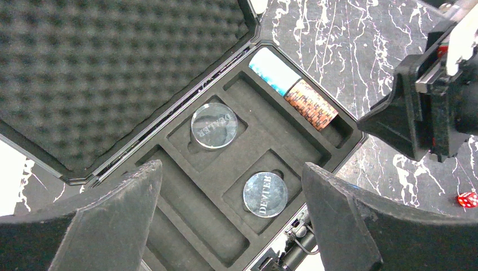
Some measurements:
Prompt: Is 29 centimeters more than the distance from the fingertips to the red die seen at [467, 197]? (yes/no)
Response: No

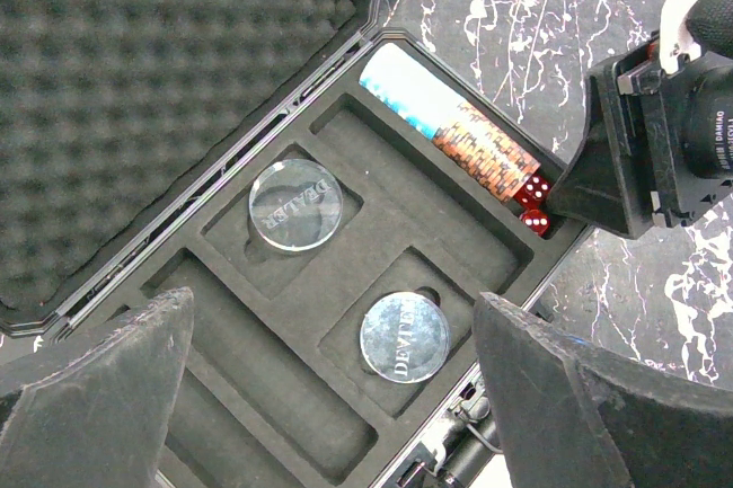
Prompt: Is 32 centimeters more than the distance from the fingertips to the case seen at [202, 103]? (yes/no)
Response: Yes

